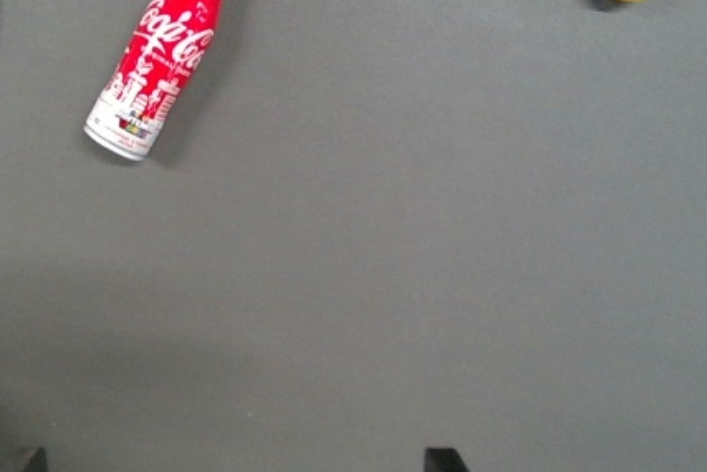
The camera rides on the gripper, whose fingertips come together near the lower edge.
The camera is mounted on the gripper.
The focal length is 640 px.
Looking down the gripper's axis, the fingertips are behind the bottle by 0.324 metres.
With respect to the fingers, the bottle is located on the left.
